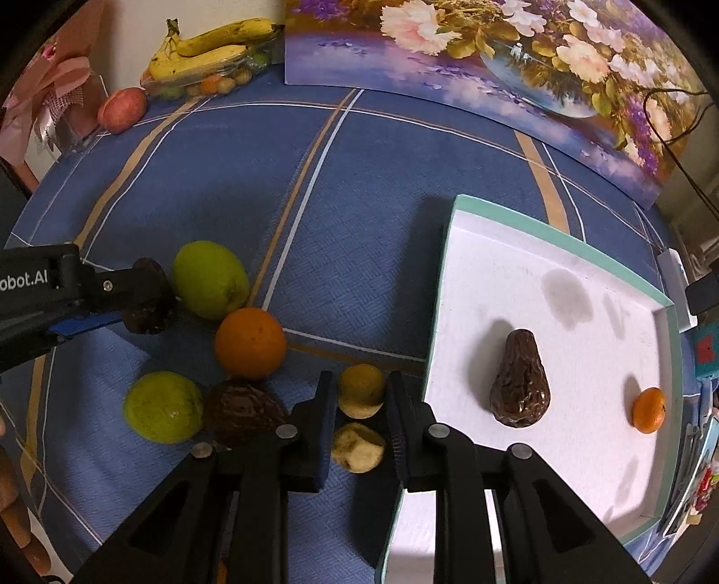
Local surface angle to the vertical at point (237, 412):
81°
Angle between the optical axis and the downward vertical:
23°
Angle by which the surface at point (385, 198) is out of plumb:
90°
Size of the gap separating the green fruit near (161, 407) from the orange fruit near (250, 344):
18 millimetres
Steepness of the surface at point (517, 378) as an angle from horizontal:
49°
